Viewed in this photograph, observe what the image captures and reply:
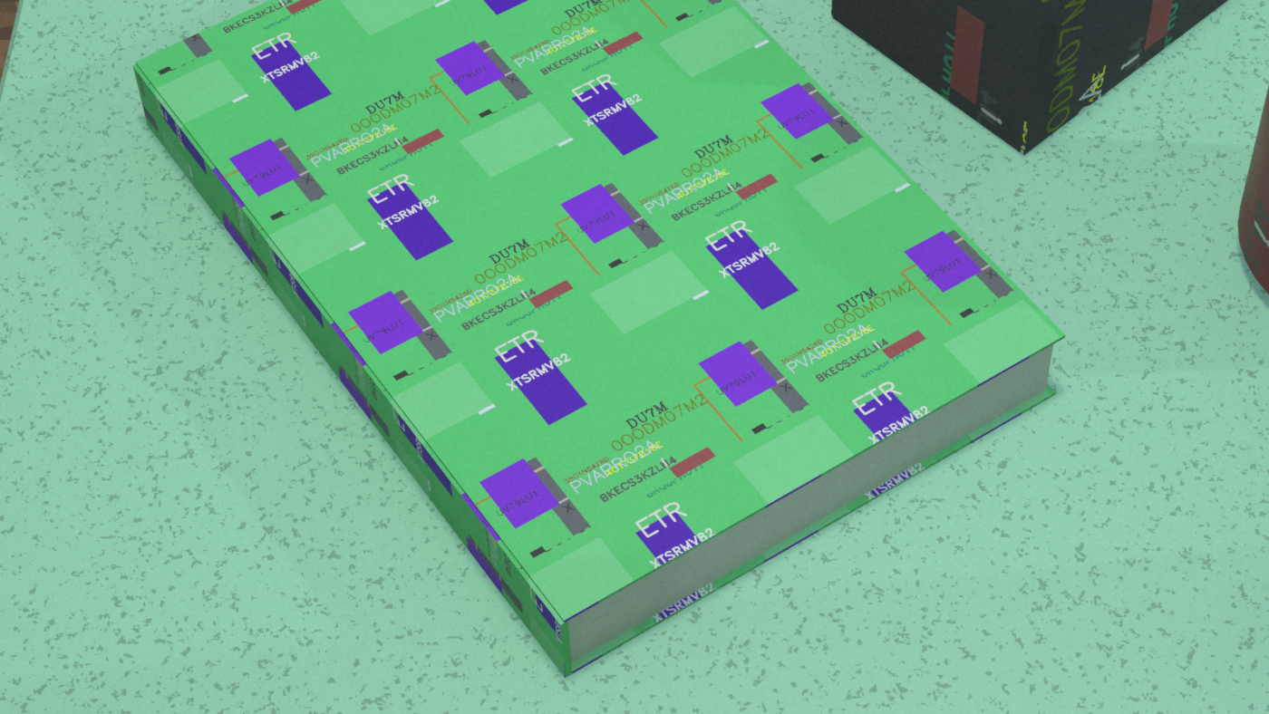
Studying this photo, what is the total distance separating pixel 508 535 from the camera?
0.603m

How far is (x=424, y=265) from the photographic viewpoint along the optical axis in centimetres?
65.3

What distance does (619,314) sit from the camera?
642mm

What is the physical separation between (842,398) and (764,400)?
0.060 feet

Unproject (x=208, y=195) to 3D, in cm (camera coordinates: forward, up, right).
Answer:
(69.2, 4.2, -11.1)

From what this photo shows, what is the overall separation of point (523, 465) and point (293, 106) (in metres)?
0.131

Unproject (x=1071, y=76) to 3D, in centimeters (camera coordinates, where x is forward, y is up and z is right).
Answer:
(69.3, 7.3, 11.4)

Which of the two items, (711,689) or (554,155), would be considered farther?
(554,155)

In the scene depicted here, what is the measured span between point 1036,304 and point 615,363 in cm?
11.4

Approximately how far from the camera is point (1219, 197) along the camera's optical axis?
0.692m

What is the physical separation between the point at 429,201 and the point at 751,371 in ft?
0.316

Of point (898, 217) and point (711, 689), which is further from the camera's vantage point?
point (898, 217)

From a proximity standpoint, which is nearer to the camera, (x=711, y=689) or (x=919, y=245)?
(x=711, y=689)

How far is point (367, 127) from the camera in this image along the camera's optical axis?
2.237 feet

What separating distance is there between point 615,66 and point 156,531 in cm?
17.0

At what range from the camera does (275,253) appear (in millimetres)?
659

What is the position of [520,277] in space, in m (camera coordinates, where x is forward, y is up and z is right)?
(0.650, 0.019, -0.028)

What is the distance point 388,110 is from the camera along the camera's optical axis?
2.248ft

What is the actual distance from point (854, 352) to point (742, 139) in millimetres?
74

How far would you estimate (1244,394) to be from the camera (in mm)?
652

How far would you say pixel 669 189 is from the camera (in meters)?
0.666
